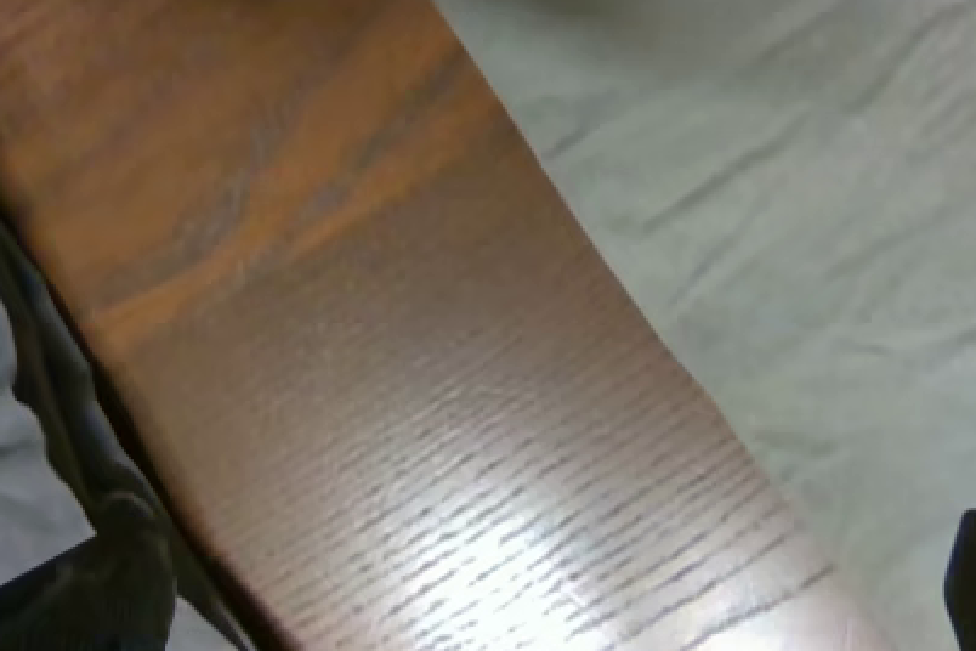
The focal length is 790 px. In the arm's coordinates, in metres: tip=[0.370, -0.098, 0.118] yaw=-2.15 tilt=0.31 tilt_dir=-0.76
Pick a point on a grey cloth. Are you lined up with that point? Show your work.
Grey cloth: at (918, 95)
Spot straight below the gripper: (530, 361)
Error right in the image ~ 0.094 m
Error up in the image ~ 0.070 m
Image right, in the arm's axes = (cos(yaw), sin(yaw)) = (cos(-2.15), sin(-2.15)) = (-0.547, -0.837)
Image up, in the arm's axes = (-sin(yaw), cos(yaw)) = (0.837, -0.547)
Move = error right * image right + error up * image up = 0.094 * (-0.547, -0.837) + 0.070 * (0.837, -0.547) = (0.007, -0.117) m
New position = tip + move = (0.370, -0.098) + (0.007, -0.117) = (0.377, -0.215) m
Distance to move = sqrt(0.007**2 + (-0.117)**2) = 0.117 m
Lined up (within 0.02 m)? 0.117 >= 0.02, so no
